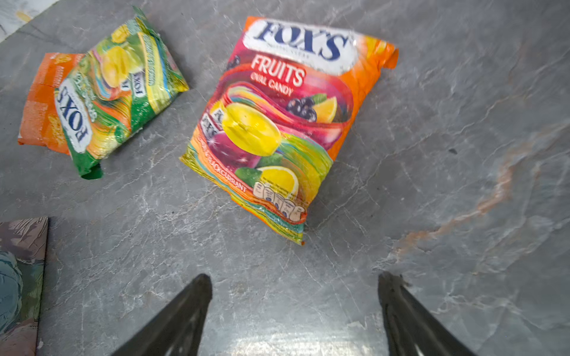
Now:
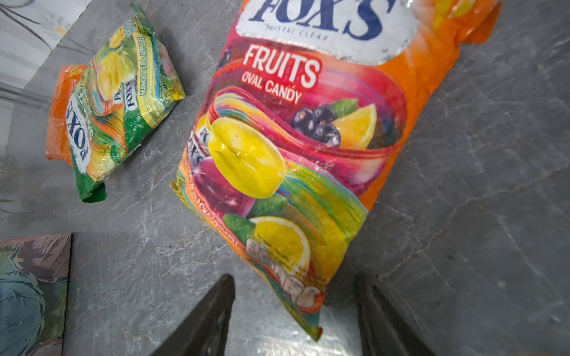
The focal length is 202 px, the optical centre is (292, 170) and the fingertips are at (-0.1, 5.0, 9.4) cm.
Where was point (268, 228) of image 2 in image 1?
[271, 173]
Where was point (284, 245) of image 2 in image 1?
[282, 181]
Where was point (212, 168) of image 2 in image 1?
[225, 139]
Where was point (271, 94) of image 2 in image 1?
[272, 89]
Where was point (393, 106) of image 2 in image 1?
[346, 99]
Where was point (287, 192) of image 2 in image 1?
[282, 151]
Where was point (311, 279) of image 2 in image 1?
[299, 201]
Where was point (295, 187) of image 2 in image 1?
[288, 148]
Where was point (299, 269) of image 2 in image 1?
[292, 195]
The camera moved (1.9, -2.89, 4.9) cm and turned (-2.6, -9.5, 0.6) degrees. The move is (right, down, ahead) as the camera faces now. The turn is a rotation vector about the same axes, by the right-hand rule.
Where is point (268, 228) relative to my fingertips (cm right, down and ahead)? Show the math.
Match in image 1: (271, 173)
Lens distortion: small
Without the rotation = (271, 173) rotated by (2.6, 9.5, -0.6) degrees = (305, 164)
Parallax in y = 164 - 228 = -64 px
Pixels from centre = 164 - 170 = -6 px
Depth = (focal length * move down - pixels from centre * move ahead) / parallax = (202 * (-2.89) - (-6) * 4.9) / (-64) = (-583.78 - (-29.4)) / (-64) = -554.38 / (-64) = 8.7 cm
Right of the camera ≈ -1.0 cm
Down from the camera ≈ 2.3 cm
From the fingertips = (right, down, depth) - fingertips = (-1.0, 2.3, 8.7) - (-0.1, 5.0, 9.4) = (-0.9, -2.7, -0.7) cm
Is that point where the fingertips would close? no
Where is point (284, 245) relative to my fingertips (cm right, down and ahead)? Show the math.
Match in image 1: (282, 181)
Lens distortion: small
Without the rotation = (282, 181) rotated by (2.6, 9.5, -0.6) degrees = (316, 172)
Parallax in y = 172 - 245 = -73 px
Pixels from centre = 172 - 170 = 2 px
Depth = (focal length * move down - pixels from centre * move ahead) / parallax = (202 * (-2.89) - 2 * 4.9) / (-73) = (-583.78 - 9.8) / (-73) = -593.58 / (-73) = 8.1 cm
Right of the camera ≈ -0.3 cm
Down from the camera ≈ 2.8 cm
From the fingertips = (right, down, depth) - fingertips = (-0.3, 2.8, 8.1) - (-0.1, 5.0, 9.4) = (-0.2, -2.2, -1.3) cm
Is that point where the fingertips would close? no
